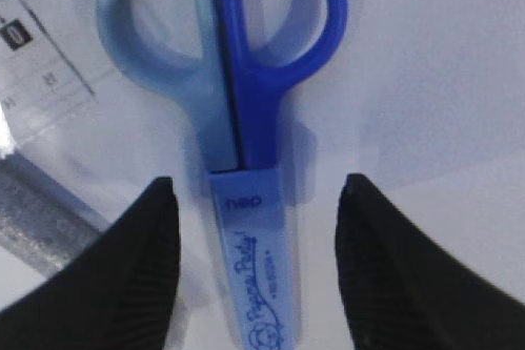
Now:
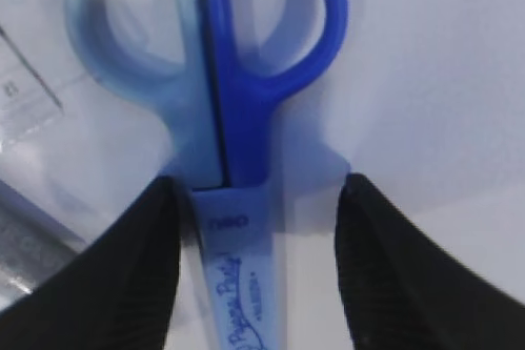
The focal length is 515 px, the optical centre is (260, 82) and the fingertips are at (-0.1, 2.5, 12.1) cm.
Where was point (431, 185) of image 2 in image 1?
[431, 167]
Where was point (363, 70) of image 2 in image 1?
[364, 62]
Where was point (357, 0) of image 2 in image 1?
out of view
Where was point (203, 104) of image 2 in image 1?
[219, 94]
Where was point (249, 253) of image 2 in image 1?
[264, 232]
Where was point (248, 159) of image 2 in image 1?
[260, 142]
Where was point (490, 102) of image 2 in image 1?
[485, 89]
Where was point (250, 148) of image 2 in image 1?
[262, 133]
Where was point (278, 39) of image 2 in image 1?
[286, 34]
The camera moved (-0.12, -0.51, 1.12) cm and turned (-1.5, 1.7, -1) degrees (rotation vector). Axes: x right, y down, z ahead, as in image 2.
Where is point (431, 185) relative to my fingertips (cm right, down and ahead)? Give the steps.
In image 1: (431, 167)
Lens distortion: small
Corrected for the turn = (431, 167) rotated by (1.5, -1.7, 1) degrees = (412, 155)
Shift in y = 155 - 185 = -30 px
Pixels from centre = 155 - 82 = 73 px
Depth = (focal length * move down - pixels from centre * move ahead) / shift = (515 * (-0.51) - 73 * 1.12) / (-30) = (-262.65 - 81.76) / (-30) = -344.41 / (-30) = 11.5 cm
Right of the camera = (x - centre x) * depth / focal length = (431 - 260) * 11.5 / 515 = 3.8 cm
Down from the camera = (y - centre y) * depth / focal length = (185 - 82) * 11.5 / 515 = 2.3 cm
Offset = (right, down, depth) - fingertips = (3.8, 2.3, 11.5) - (-0.1, 2.5, 12.1) = (3.9, -0.2, -0.6) cm
Would closing now pinch that exact spot? maybe
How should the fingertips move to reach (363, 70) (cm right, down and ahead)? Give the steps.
In image 1: (364, 62)
Lens distortion: small
Corrected for the turn = (364, 62) rotated by (1.5, -1.7, 1) degrees = (349, 50)
Shift in y = 50 - 70 = -20 px
Pixels from centre = 50 - 82 = -32 px
Depth = (focal length * move down - pixels from centre * move ahead) / shift = (515 * (-0.51) - (-32) * 1.12) / (-20) = (-262.65 - (-35.84)) / (-20) = -226.81 / (-20) = 11.3 cm
Right of the camera = (x - centre x) * depth / focal length = (363 - 260) * 11.3 / 515 = 2.3 cm
Down from the camera = (y - centre y) * depth / focal length = (70 - 82) * 11.3 / 515 = -0.3 cm
Offset = (right, down, depth) - fingertips = (2.3, -0.3, 11.3) - (-0.1, 2.5, 12.1) = (2.4, -2.8, -0.8) cm
Would closing now pinch that exact spot? no
